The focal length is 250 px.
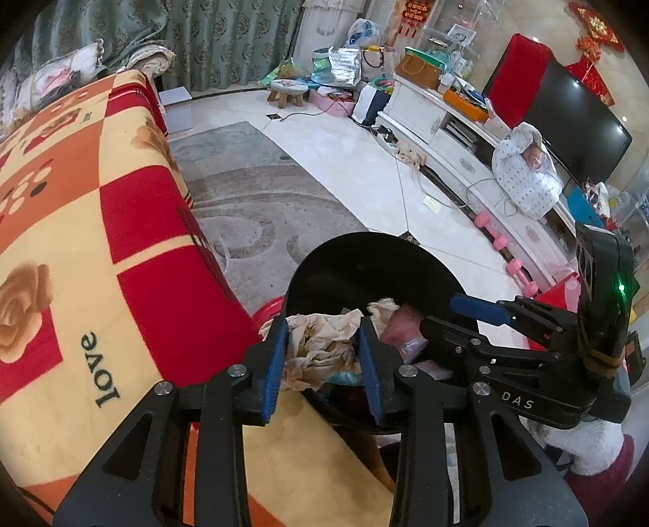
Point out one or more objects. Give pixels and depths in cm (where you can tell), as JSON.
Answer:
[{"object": "crumpled beige tissue", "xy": [320, 345], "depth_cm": 10.8}, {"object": "black round trash bin", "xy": [365, 243], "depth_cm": 26.3}, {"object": "white TV cabinet", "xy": [454, 134], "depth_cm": 116.5}, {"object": "pink plastic wrapper", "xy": [401, 328]}]

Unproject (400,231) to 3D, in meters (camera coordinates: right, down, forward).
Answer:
(0.329, -0.141, 1.004)

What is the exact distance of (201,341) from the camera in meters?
0.147

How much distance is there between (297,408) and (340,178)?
107.6 cm

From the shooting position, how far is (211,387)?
66 millimetres

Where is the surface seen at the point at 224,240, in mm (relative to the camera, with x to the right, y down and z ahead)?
(-310, -79, 761)

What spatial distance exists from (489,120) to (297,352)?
4.709 ft

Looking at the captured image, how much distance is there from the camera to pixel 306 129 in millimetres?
1320

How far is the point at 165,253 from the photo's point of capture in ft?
0.568

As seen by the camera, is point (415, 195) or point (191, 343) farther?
point (415, 195)

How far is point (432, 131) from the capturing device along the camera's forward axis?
1230 mm

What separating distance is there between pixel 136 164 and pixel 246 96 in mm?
1735

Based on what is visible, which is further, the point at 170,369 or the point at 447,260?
the point at 447,260

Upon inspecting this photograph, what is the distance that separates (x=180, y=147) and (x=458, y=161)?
4.874ft

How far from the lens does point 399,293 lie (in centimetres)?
30.4

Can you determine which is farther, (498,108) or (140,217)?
(498,108)

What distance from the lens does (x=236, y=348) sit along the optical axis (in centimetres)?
15.4

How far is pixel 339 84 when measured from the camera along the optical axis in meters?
1.460
